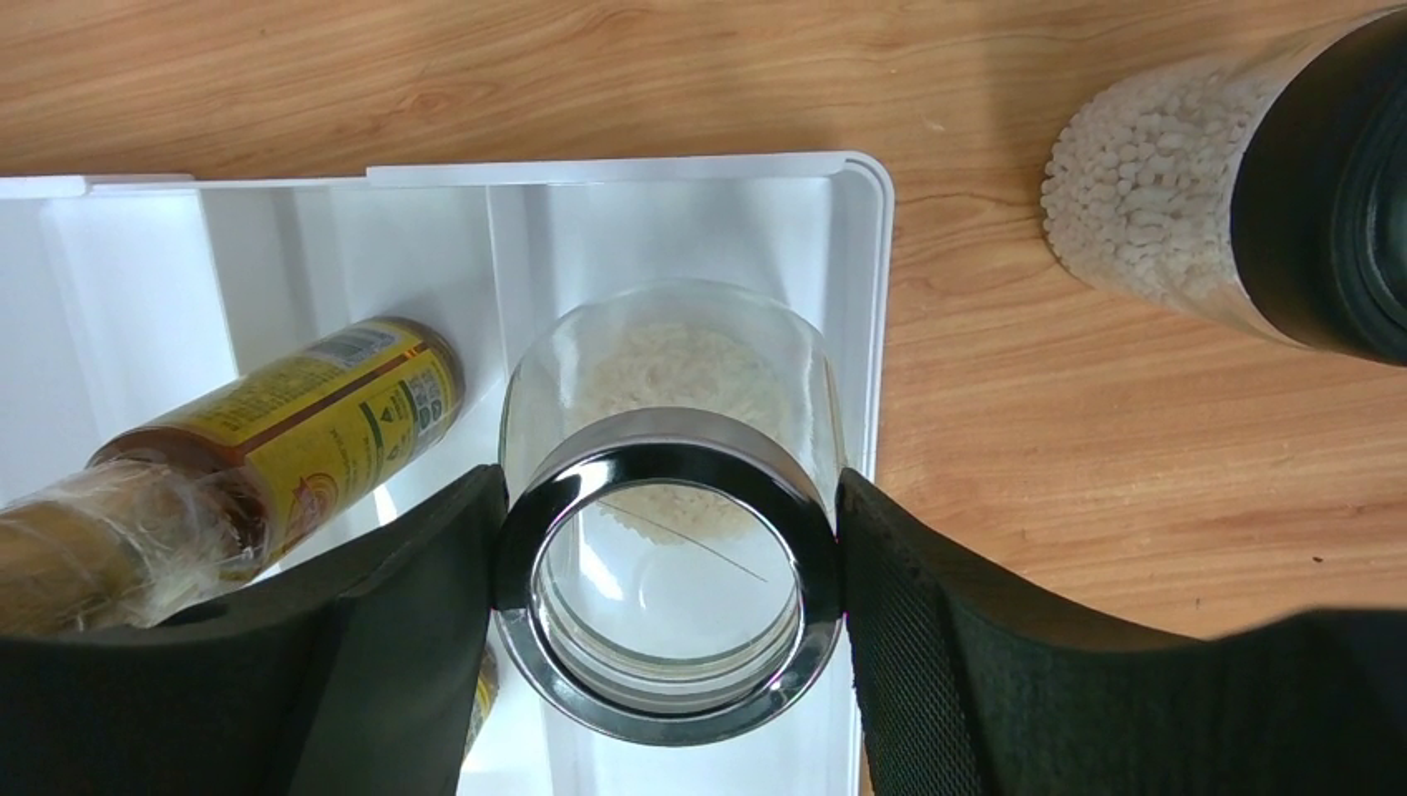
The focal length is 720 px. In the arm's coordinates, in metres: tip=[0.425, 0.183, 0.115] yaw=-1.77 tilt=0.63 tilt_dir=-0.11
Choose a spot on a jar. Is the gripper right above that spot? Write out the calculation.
Jar: at (666, 576)
Where the gripper would land: (668, 487)
Gap right in the image ~ 0.000 m
Gap up in the image ~ -0.017 m
Image right, in the arm's axes = (cos(yaw), sin(yaw)) = (cos(-1.77), sin(-1.77)) = (-0.198, -0.980)
Image up, in the arm's axes = (-sin(yaw), cos(yaw)) = (0.980, -0.198)
Move = gap right * image right + gap up * image up = 0.000 * (-0.198, -0.980) + (-0.017) * (0.980, -0.198) = (-0.017, 0.003) m
New position = tip + move = (0.425, 0.183) + (-0.017, 0.003) = (0.408, 0.186) m
Distance to move = sqrt((-0.017)**2 + 0.003**2) = 0.017 m
Lined up (within 0.02 m)? 0.017 < 0.02, so yes
